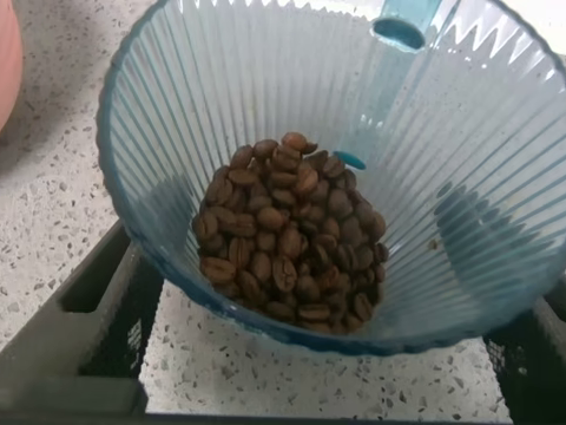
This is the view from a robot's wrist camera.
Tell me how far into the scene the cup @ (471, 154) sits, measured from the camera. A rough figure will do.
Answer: 12cm.
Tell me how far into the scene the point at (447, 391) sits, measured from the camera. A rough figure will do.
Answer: 15cm.
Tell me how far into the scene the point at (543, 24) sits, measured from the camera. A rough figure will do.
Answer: 22cm.
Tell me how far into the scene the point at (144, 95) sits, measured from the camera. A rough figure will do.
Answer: 10cm.
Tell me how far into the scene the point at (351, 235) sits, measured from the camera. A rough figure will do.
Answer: 13cm.
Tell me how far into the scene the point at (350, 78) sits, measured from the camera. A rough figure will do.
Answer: 14cm.
